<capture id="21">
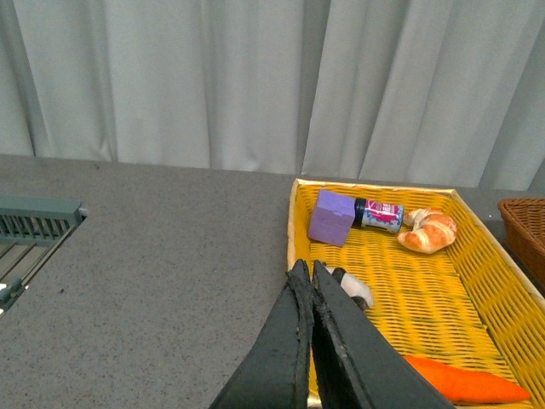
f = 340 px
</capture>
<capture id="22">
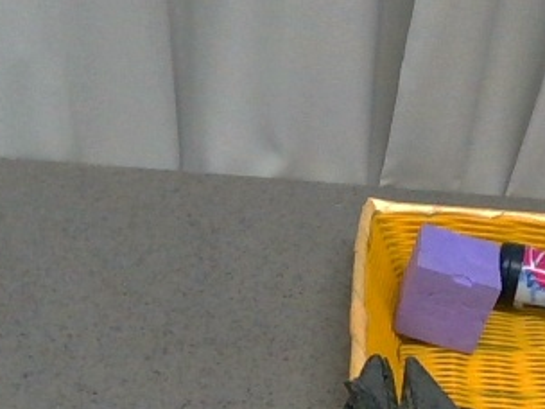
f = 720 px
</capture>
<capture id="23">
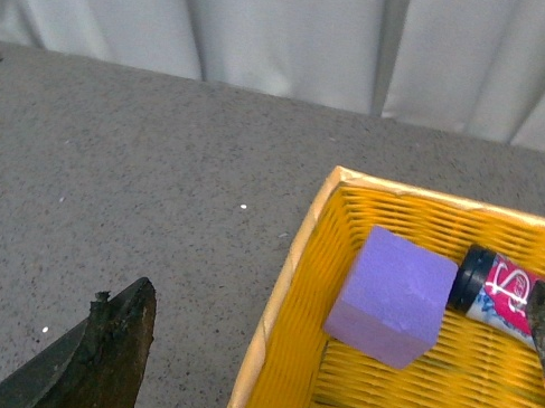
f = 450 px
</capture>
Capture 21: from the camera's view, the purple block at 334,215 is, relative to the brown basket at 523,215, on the left.
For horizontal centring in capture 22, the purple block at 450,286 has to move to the left.
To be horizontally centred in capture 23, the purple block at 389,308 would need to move left.
